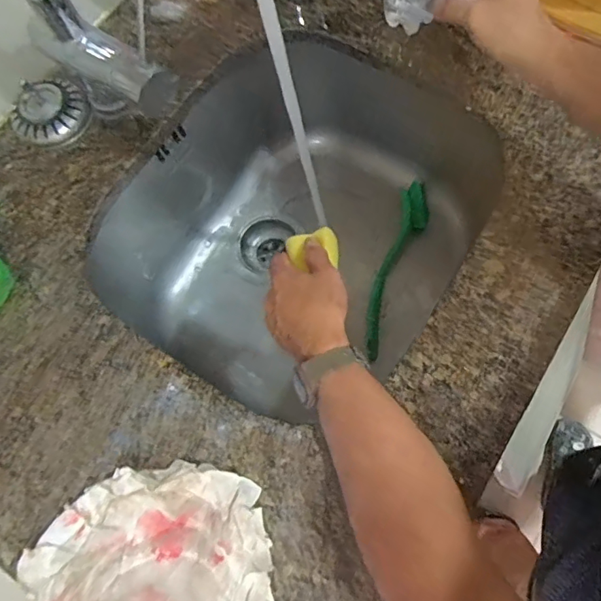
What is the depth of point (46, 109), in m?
0.489
